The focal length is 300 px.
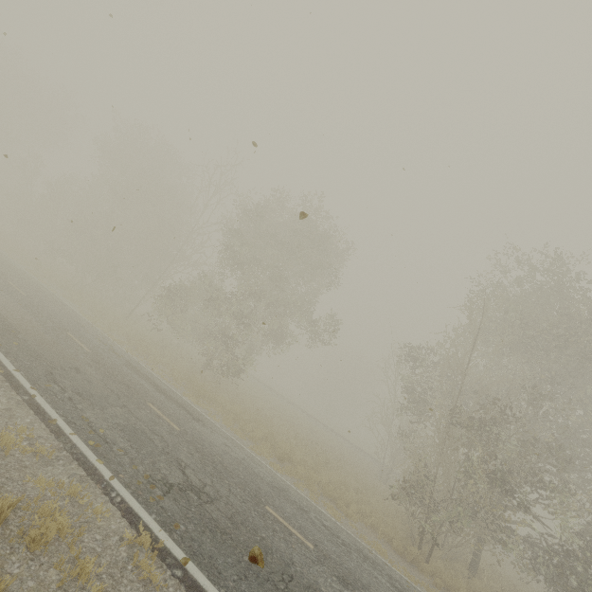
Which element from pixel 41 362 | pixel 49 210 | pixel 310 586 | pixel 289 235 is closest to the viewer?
pixel 310 586

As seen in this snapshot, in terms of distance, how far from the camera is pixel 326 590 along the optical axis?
248 inches

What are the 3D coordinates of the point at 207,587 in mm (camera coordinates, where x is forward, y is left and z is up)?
(4722, 1375, -4542)

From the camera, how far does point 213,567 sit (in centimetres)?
514

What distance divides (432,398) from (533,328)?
6.66 m

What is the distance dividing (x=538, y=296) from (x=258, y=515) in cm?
1722

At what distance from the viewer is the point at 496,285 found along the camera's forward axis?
57.5ft

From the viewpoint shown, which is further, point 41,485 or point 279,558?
point 279,558

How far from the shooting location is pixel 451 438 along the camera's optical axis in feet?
45.2

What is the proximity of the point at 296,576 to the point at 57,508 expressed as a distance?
4654 mm

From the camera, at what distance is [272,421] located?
20462mm

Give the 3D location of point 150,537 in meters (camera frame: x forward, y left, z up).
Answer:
(5.05, 2.43, -4.02)

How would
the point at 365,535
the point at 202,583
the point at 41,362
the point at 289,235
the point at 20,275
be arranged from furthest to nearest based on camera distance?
the point at 289,235, the point at 20,275, the point at 365,535, the point at 41,362, the point at 202,583

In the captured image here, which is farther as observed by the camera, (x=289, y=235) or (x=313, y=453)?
(x=289, y=235)

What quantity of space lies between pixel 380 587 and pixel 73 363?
10754 millimetres

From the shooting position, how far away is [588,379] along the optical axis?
15.8 metres

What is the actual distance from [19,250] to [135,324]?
11572 mm

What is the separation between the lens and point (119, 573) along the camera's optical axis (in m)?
4.26

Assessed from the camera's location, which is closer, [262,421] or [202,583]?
[202,583]

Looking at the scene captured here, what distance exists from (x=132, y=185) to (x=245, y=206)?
11.9 m

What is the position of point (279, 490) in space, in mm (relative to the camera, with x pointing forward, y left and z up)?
(10008, 538, -6407)
